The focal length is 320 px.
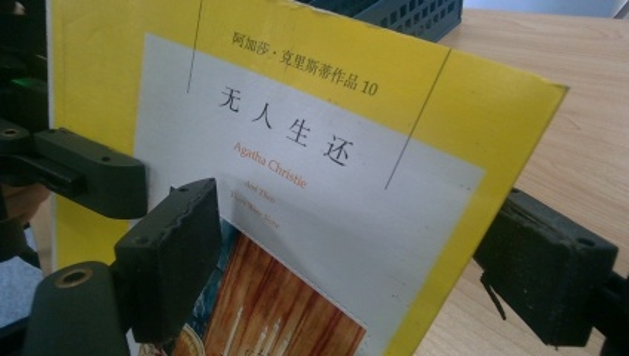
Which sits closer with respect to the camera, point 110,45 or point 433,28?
point 110,45

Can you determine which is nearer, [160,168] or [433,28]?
[160,168]

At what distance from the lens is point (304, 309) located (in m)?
0.09

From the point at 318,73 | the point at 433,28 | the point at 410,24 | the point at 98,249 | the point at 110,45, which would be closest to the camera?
the point at 318,73

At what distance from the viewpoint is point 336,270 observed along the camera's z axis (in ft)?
0.27

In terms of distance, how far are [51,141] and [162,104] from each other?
48mm

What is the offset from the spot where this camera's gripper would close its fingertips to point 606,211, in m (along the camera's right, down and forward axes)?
(0.181, 0.013, 0.095)

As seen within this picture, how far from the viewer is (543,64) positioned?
1.087 feet

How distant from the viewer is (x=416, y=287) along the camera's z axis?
7.4 cm

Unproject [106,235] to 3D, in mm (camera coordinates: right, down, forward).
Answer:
(-87, 24, 135)

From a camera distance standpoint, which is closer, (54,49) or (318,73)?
(318,73)

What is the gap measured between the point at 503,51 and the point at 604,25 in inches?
4.36

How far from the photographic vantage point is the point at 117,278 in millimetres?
61

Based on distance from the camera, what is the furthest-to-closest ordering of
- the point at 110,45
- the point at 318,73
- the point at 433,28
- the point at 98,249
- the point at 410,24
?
the point at 433,28
the point at 410,24
the point at 98,249
the point at 110,45
the point at 318,73

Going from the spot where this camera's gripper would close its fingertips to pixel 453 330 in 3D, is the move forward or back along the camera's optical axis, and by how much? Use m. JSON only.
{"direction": "forward", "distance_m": 0.066}

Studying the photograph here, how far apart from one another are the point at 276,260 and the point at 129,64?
0.07m

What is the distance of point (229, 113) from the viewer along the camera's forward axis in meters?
0.09

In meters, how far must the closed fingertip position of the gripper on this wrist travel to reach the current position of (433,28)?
0.37

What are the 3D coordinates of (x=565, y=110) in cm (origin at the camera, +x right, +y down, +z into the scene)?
(22.0, -6.0, 27.8)

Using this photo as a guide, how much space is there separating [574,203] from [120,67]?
0.27 metres

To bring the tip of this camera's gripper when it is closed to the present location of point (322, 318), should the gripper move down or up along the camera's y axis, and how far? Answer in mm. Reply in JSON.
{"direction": "down", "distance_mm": 29}

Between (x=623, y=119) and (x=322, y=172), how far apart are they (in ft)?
1.01

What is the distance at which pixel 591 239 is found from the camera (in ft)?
0.20

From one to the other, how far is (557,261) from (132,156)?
0.371 ft

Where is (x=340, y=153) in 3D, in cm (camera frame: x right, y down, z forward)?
(0.6, -0.6, 7.6)

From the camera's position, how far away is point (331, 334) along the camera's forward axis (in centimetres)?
8.5

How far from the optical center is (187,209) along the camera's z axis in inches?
2.83
